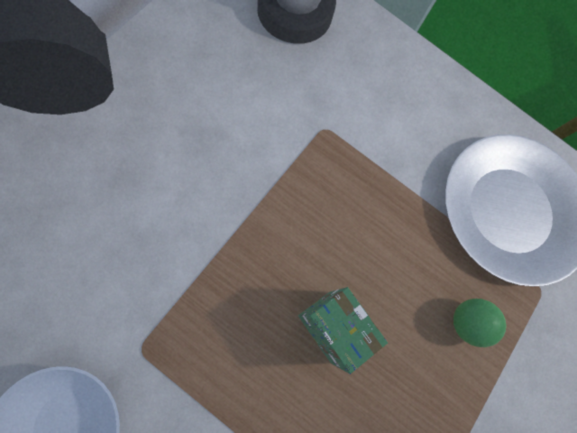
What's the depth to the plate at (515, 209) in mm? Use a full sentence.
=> The plate at (515, 209) appears at a camera distance of 524 mm.
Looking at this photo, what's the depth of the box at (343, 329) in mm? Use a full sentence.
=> Relative to the camera, the box at (343, 329) sits at a depth of 376 mm.
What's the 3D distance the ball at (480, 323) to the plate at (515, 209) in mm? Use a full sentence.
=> The 3D distance between the ball at (480, 323) and the plate at (515, 209) comes to 188 mm.
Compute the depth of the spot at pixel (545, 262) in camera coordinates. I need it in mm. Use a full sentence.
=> The camera sees the spot at pixel (545, 262) at a depth of 501 mm.
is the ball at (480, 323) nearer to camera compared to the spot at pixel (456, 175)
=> yes
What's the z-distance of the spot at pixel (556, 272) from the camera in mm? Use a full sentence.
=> Seen from the camera, the spot at pixel (556, 272) lies at a depth of 492 mm.
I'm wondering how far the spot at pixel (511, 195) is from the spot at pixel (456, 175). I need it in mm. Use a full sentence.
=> The vector from the spot at pixel (456, 175) to the spot at pixel (511, 195) has a length of 90 mm.
